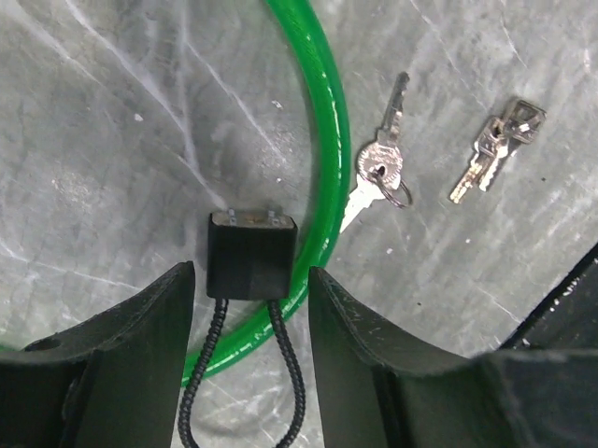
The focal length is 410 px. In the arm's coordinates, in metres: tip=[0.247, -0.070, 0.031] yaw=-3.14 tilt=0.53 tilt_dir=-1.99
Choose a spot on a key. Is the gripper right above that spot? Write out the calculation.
Key: at (364, 195)
Going straight down, the gripper lands at: (249, 265)
Error right in the picture ≈ 0.054 m
Error up in the picture ≈ 0.019 m
Picture right, in the arm's axes = (cos(yaw), sin(yaw)) = (cos(-3.14), sin(-3.14)) = (-1.000, -0.002)
Picture up, in the arm's axes = (-sin(yaw), cos(yaw)) = (0.002, -1.000)
Move = error right × picture right + error up × picture up = 0.054 × (-1.000, -0.002) + 0.019 × (0.002, -1.000) = (-0.054, -0.019) m
Target = tip + move = (0.247, -0.070) + (-0.054, -0.019) = (0.193, -0.089) m
Distance to move = √((-0.054)² + (-0.019)²) = 0.057 m
Lined up (within 0.02 m)? 0.057 ≥ 0.02, so no
